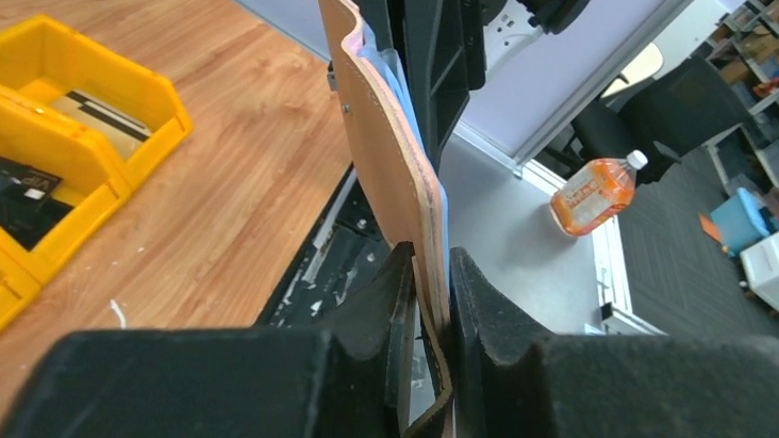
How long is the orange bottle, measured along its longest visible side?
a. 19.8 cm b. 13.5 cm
a. 19.8 cm
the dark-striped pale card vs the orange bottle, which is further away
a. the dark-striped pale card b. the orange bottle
b. the orange bottle
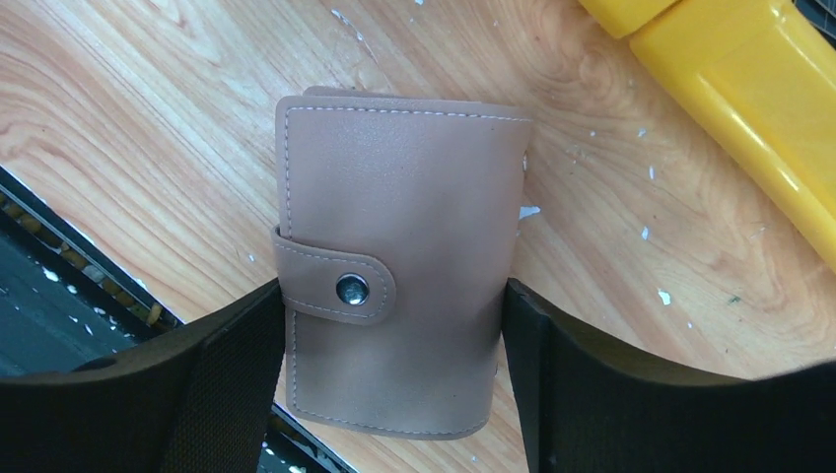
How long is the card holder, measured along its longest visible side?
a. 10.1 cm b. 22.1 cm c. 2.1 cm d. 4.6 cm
a. 10.1 cm
